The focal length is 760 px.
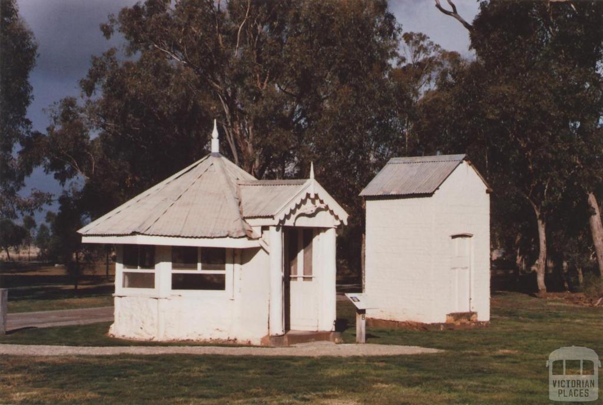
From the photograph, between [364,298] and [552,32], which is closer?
[364,298]

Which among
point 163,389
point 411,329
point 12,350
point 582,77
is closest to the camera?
point 163,389

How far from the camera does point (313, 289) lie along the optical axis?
60.3ft

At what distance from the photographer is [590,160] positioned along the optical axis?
34156 millimetres

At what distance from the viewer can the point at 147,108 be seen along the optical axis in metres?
38.4

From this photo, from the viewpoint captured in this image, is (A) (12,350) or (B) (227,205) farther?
(B) (227,205)

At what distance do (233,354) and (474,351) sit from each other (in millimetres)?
5233

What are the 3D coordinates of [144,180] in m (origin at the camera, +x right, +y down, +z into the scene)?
(-8.43, -1.19, 40.97)

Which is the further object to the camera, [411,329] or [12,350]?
[411,329]

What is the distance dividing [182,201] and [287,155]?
17.3 meters

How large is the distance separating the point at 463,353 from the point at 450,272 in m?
5.25

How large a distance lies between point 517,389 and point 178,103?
2793cm

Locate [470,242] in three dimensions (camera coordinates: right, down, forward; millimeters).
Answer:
(4838, 1157, 21875)

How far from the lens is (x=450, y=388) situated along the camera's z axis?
11625 millimetres

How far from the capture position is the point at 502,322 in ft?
75.6

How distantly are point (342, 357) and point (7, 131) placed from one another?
27.6m

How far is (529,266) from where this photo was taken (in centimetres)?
6531

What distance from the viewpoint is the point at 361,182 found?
111ft

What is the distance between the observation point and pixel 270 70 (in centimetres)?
3462

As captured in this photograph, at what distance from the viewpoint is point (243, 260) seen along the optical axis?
1705 centimetres

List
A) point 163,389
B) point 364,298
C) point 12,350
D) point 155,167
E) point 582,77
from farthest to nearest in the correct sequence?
point 155,167 > point 582,77 > point 364,298 > point 12,350 > point 163,389

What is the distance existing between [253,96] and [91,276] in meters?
33.7

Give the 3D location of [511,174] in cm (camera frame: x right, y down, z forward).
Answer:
(1051, -140, 3819)
